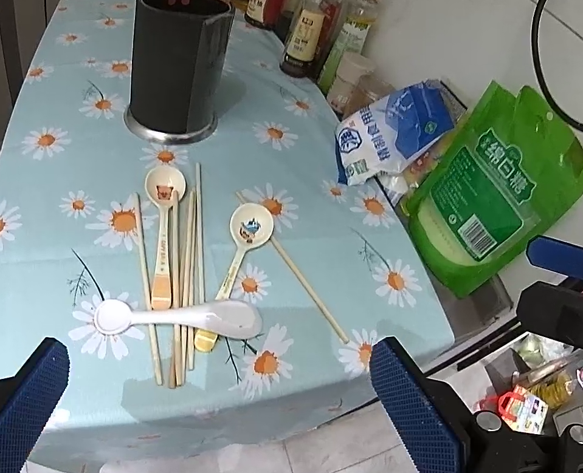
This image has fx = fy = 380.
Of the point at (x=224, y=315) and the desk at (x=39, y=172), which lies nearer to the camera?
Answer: the point at (x=224, y=315)
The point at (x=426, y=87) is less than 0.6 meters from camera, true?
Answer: yes
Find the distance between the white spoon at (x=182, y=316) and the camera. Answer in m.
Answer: 0.282 meters
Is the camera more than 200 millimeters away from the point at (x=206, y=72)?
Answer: yes
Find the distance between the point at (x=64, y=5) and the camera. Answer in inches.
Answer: 23.8 inches
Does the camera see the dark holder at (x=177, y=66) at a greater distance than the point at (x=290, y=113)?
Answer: no
